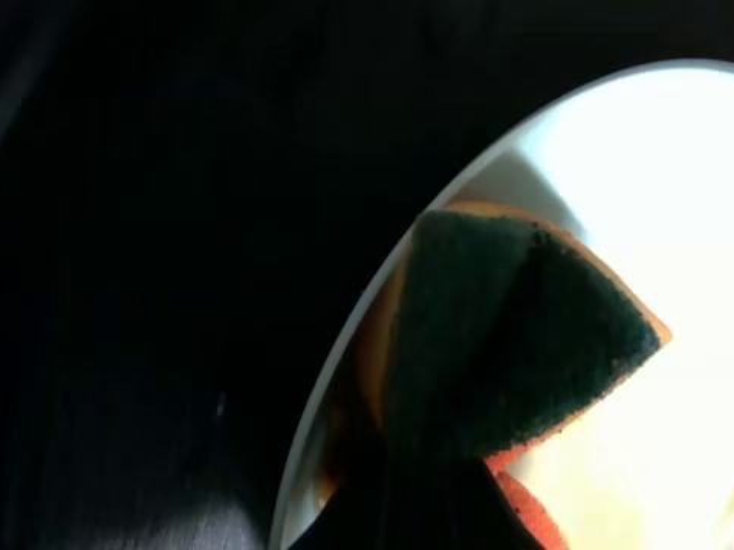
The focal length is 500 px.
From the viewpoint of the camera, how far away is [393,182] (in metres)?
0.093

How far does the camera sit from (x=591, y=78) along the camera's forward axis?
0.105 m

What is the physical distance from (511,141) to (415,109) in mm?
22

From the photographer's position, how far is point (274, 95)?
0.274ft

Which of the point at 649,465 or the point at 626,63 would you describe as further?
the point at 649,465

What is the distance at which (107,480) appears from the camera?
8.5 cm

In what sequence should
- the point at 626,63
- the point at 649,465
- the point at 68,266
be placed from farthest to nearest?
the point at 649,465
the point at 626,63
the point at 68,266

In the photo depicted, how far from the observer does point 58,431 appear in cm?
8.1

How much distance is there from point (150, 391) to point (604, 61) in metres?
0.113

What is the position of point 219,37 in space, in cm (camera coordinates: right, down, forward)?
(-2.3, -3.7, 7.9)

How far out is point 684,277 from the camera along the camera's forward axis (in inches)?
4.81

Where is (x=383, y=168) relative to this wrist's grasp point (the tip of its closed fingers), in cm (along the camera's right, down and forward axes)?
(-0.6, -5.4, -0.2)

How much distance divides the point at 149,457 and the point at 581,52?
0.115 m

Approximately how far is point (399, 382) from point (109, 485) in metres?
0.050

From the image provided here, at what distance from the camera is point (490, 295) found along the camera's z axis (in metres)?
0.086

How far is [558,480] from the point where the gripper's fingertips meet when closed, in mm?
51

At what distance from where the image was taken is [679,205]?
0.116 metres

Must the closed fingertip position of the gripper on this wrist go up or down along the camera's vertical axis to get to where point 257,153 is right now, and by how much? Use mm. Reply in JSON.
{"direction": "up", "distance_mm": 54}

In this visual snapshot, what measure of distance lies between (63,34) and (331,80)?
3.8 cm

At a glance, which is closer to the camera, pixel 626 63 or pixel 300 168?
pixel 300 168

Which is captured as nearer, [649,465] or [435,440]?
[435,440]

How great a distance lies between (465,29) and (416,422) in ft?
0.239

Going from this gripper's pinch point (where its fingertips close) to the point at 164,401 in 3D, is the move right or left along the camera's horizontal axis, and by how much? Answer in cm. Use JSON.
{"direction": "left", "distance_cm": 4.2}

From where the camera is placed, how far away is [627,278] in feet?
0.382

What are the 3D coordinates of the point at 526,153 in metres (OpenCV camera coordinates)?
(0.033, -0.025, 0.100)

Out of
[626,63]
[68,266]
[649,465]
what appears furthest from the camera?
[649,465]

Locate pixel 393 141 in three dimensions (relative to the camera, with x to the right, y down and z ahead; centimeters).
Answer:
(0.5, -2.5, 9.2)
